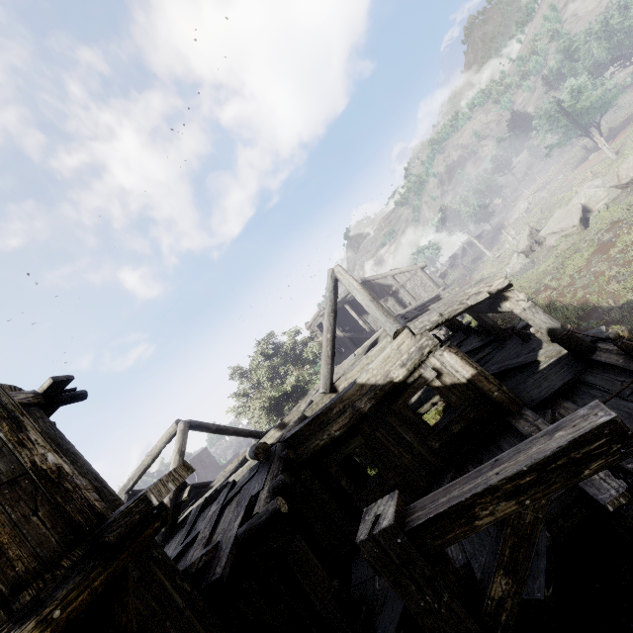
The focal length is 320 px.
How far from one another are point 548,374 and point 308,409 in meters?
6.90

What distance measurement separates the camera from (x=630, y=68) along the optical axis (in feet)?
251

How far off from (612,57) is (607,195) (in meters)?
64.5

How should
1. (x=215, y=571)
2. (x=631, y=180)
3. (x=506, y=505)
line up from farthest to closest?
(x=631, y=180) > (x=215, y=571) > (x=506, y=505)

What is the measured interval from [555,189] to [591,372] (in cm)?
5633

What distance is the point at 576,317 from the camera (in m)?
12.1

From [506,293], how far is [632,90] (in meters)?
83.1

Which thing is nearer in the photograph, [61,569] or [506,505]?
[506,505]

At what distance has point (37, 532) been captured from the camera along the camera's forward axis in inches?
85.6

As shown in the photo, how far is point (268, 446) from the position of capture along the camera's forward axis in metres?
7.80

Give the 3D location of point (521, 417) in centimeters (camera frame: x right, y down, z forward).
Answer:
(443, 219, 682)

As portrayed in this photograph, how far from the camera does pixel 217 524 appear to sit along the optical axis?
714 centimetres

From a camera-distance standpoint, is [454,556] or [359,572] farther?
[359,572]

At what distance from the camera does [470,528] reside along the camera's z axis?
1723mm

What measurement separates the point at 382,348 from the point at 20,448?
8.95 metres

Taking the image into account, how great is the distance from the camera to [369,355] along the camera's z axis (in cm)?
1032

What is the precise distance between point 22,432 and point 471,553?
20.9 ft

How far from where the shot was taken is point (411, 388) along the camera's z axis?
7.52 meters

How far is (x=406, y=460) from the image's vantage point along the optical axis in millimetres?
7660

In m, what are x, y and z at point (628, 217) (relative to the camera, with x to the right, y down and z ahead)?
(13.38, -4.26, 13.57)

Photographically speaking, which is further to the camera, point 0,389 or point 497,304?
point 497,304

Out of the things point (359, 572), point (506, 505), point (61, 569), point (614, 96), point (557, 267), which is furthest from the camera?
point (614, 96)

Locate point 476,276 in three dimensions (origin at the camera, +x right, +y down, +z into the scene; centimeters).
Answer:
(2180, -547, 4319)
